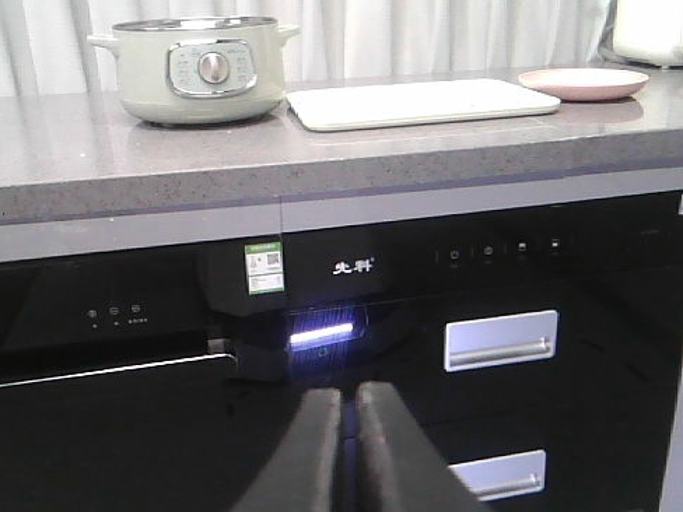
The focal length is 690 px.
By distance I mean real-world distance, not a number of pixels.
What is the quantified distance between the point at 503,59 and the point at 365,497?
4.838ft

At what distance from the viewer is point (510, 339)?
3.164 feet

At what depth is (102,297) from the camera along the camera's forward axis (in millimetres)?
814

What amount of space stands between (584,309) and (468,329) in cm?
17.2

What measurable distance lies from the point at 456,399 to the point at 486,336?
10.3 centimetres

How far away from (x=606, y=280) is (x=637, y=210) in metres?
0.104

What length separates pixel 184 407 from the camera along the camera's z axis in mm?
887

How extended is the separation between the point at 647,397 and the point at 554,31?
79.6cm

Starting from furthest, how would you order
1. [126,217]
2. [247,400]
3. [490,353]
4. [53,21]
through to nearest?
[53,21], [490,353], [247,400], [126,217]

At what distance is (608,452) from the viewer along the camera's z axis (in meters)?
1.083

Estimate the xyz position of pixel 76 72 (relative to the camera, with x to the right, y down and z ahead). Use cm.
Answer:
(-49.9, -34.6, 131.2)

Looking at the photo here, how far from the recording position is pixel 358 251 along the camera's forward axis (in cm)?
86.6

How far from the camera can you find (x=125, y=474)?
35.51 inches

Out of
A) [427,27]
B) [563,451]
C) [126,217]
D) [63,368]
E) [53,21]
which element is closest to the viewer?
[126,217]

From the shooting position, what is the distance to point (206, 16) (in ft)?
4.330

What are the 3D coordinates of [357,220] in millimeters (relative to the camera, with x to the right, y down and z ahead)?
(20, -44, 848)

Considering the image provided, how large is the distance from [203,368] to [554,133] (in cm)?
53.1

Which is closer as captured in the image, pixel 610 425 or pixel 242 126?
pixel 242 126

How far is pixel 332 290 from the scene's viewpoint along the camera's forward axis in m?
0.878

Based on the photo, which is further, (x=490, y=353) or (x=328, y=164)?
(x=490, y=353)

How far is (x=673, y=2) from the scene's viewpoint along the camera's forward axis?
4.238 feet

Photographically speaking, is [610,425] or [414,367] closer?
[414,367]

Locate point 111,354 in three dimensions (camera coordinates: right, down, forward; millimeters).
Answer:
(-279, 120, 842)
